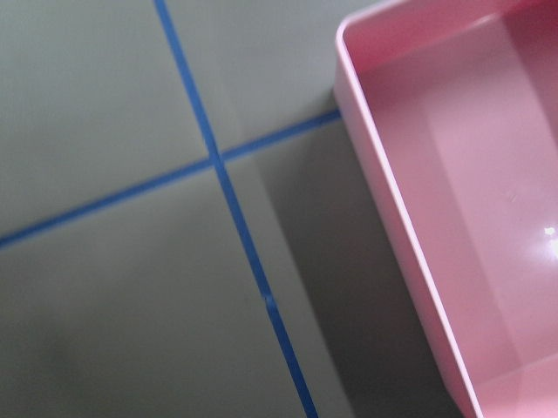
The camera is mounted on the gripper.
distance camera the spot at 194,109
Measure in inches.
14.6
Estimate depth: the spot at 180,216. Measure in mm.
371
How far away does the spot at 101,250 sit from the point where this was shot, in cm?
37.2
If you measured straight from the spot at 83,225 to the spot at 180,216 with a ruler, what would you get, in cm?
9.0
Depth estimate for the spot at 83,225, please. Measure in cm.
37.2
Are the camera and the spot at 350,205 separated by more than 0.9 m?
No.
